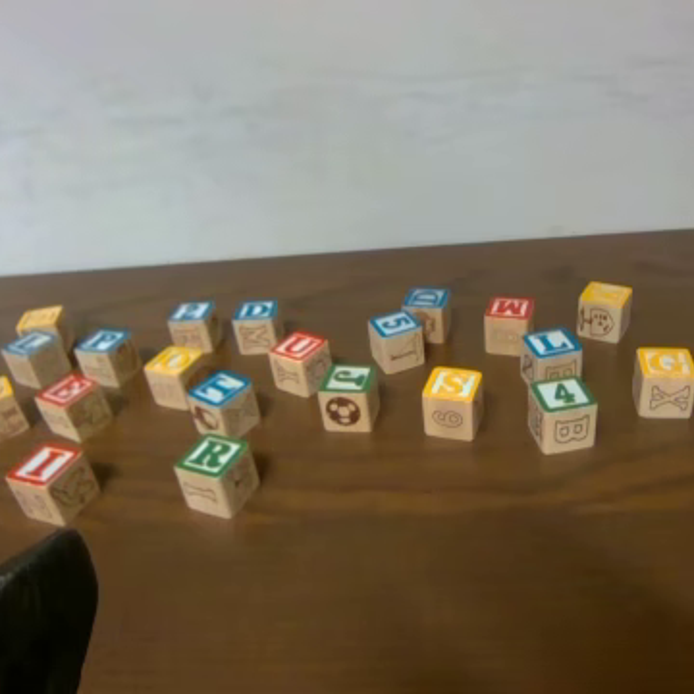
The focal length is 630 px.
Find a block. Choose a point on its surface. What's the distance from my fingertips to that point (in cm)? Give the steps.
Where the fingertips would meet: pixel (393, 573), depth ≈ 9.5 cm
Block: pixel (218, 479), depth ≈ 31.8 cm
Ahead = object depth − fingertip depth = 31.8 − 9.5 = 22.3 cm
Right of the fingertips ≈ -8.9 cm
Down from the fingertips ≈ 3.4 cm
Distance = √(ahead² + right² + down²) = √(22.3² + (-8.9)² + 3.4²) = 24.2 cm
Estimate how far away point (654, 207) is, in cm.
58.8
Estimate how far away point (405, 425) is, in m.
0.38
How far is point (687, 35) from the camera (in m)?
0.51
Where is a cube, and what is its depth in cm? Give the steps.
Position in the image: (51, 480)
Opposite edges: (23, 511), (86, 457)
Apparent span = √((86 − 23)² + (511 − 457)²) = 83 px
Real span ≈ 4.4 cm
Depth = focal length × real span ÷ apparent span = 630 × 4.4 ÷ 83 = 33.4 cm
